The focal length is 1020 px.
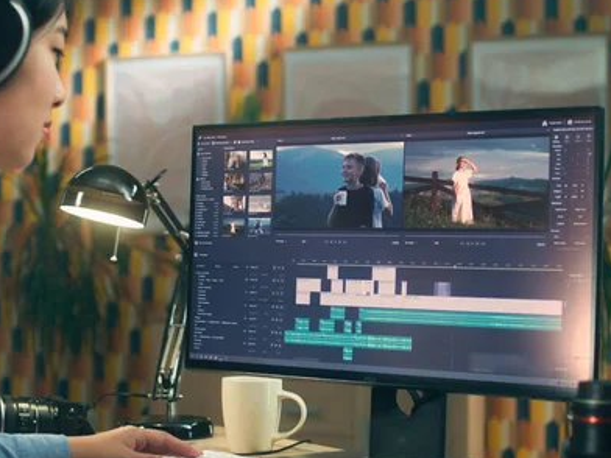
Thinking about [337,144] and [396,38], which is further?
[396,38]

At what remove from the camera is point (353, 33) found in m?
4.08

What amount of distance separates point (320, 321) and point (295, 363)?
0.07m

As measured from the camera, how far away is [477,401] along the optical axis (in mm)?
3327

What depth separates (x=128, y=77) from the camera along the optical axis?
4315 mm

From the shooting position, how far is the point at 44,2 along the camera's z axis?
1129 mm

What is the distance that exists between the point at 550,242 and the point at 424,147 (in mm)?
211

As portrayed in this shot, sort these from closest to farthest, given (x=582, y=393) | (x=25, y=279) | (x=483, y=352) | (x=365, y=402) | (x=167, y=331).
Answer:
(x=582, y=393), (x=483, y=352), (x=167, y=331), (x=365, y=402), (x=25, y=279)

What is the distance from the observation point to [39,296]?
383cm

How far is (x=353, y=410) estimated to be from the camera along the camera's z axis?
100 inches

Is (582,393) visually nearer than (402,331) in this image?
Yes

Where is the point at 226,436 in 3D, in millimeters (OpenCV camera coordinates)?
(-122, 323, 1574)

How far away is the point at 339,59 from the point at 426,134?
2.73 meters

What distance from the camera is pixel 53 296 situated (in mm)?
3831

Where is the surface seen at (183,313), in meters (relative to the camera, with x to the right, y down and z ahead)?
(-0.21, 0.15, 1.74)

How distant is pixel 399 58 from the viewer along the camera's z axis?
3990 mm

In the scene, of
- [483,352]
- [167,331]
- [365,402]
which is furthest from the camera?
[365,402]

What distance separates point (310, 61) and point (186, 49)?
1.87 feet

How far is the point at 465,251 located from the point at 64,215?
121 inches

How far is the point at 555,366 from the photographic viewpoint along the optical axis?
4.16 ft

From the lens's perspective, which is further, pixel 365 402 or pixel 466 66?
pixel 466 66

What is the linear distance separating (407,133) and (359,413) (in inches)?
51.4

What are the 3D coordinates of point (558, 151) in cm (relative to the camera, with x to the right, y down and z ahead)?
(32, -10, 129)
